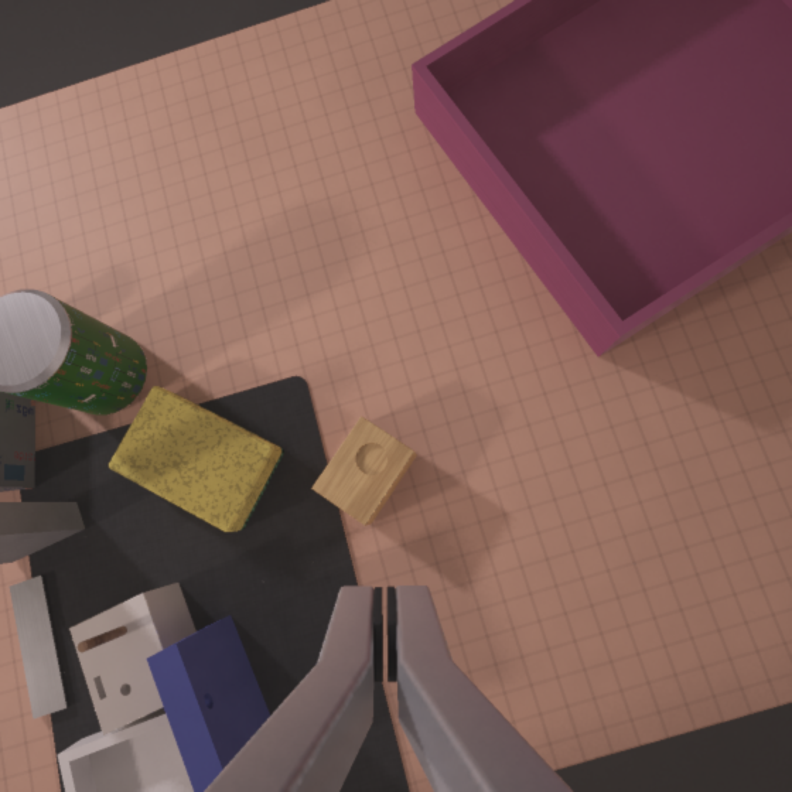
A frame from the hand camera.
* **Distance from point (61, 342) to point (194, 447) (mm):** 117
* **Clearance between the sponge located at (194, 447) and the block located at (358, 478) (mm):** 42
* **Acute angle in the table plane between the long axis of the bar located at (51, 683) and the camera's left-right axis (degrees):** 71
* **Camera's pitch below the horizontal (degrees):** 78
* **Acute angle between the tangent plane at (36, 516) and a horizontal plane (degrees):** 90
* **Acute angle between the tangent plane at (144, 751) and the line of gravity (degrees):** 90
